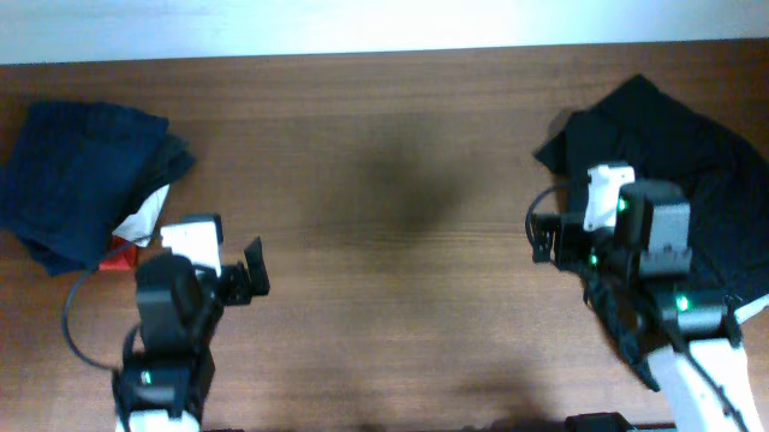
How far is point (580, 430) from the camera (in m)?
0.689
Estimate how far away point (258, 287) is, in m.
0.716
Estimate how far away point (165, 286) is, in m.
0.543
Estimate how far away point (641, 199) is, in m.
0.525
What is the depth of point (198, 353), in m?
0.581
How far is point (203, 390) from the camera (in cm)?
55.5
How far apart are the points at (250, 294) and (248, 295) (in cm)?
1.1
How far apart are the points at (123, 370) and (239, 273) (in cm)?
17.1
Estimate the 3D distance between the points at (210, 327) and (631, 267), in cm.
45.9
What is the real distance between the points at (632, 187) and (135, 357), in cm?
53.7
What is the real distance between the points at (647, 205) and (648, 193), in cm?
1.4
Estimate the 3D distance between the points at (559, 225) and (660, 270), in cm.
13.9
